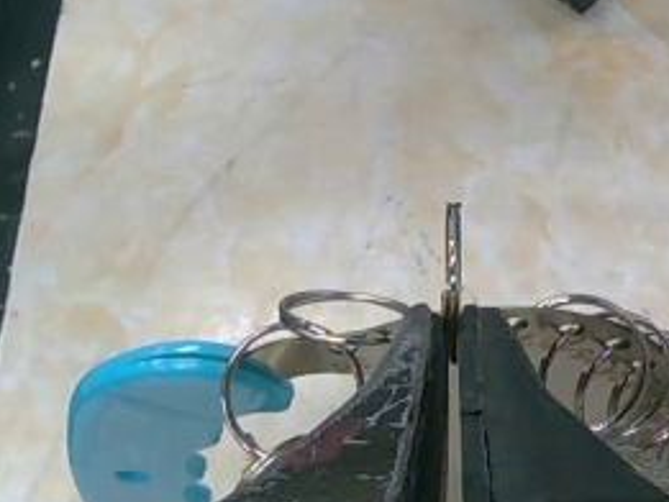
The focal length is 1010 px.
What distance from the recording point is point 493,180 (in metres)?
0.364

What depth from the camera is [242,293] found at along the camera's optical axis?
0.345m

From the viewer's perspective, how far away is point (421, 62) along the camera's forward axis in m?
0.393

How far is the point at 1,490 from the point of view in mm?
315

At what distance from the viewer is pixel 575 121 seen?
0.376 m

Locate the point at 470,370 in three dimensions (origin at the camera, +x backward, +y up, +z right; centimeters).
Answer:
(-11.6, -1.4, 1.6)

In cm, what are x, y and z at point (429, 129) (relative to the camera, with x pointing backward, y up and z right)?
(-37.7, 4.6, 3.6)

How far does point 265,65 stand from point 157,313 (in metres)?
0.111

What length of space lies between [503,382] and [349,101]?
0.938 ft

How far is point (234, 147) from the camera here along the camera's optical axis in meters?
0.376

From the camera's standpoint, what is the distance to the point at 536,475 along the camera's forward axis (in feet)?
0.276

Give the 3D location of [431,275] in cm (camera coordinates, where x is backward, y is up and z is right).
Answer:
(-34.5, -0.8, 3.4)

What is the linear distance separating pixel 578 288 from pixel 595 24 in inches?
4.95

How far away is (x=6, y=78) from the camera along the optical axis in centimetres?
41.4

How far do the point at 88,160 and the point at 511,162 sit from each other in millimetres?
153

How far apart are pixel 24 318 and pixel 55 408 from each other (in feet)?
0.114

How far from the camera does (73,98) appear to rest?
390mm
